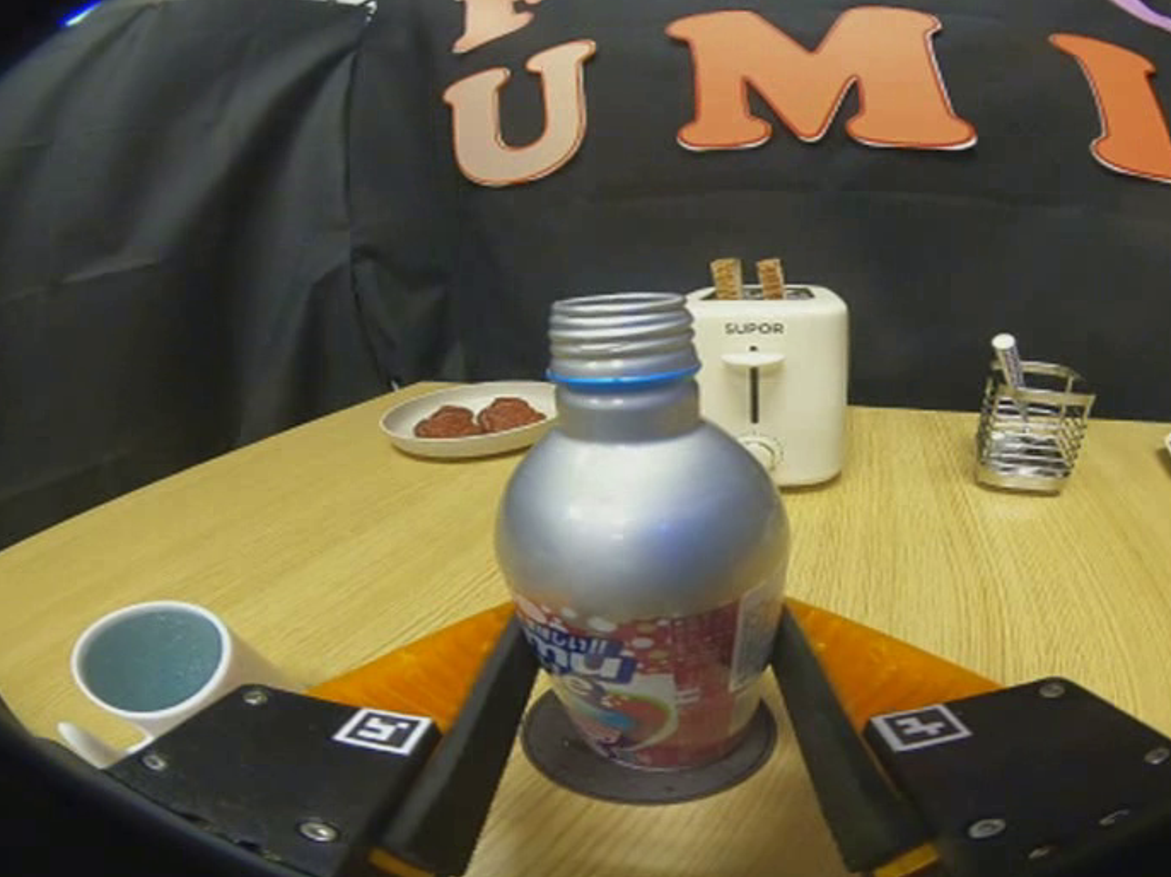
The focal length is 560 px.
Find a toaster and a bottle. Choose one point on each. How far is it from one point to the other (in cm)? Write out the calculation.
Toaster: at (777, 379), depth ≈ 38.8 cm
Bottle: at (642, 533), depth ≈ 10.2 cm
Offset across the image ≈ 11.3 cm
Depth offset = 38.8 − 10.2 = 28.6 cm
Distance = √(offset across the image² + depth offset²) = √(11.3² + 28.6²) = 30.8 cm
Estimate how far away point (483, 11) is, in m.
0.65
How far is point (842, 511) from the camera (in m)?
0.38
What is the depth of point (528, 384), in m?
0.69
